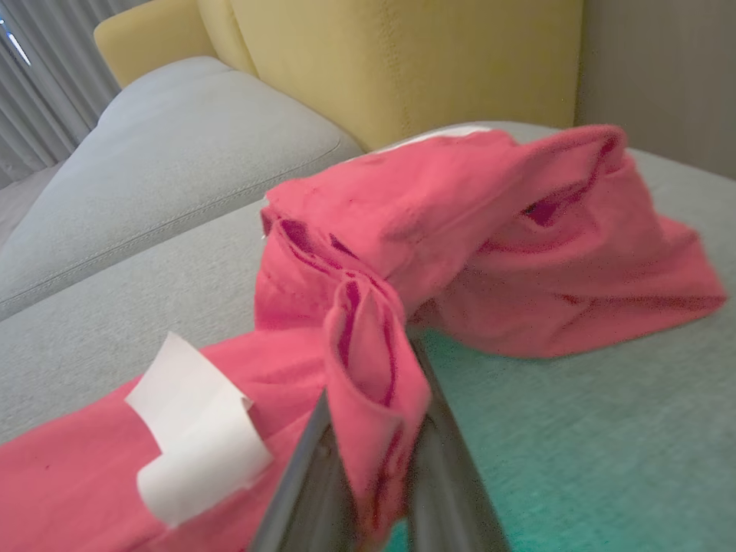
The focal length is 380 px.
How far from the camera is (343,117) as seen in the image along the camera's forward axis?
608mm

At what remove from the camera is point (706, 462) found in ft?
0.332

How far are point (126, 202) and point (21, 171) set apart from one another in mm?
3410

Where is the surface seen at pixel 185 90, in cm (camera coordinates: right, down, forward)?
(-50.1, -50.9, 107.5)

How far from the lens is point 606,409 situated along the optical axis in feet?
0.393

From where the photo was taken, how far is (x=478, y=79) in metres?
0.475

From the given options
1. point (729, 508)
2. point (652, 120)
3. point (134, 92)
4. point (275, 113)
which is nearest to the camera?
point (729, 508)

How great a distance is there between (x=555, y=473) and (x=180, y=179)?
52.9 centimetres

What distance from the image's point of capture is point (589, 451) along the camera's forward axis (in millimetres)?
111

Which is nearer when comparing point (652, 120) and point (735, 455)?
point (735, 455)

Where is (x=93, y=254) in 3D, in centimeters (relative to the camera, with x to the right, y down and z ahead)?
(-32.6, -2.5, 45.4)

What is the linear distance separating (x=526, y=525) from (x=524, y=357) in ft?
0.192

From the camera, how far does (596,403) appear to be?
0.122 meters

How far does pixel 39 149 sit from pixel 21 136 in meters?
0.128

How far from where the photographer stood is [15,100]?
8.854 ft

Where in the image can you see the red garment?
[378, 361]

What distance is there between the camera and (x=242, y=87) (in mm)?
907
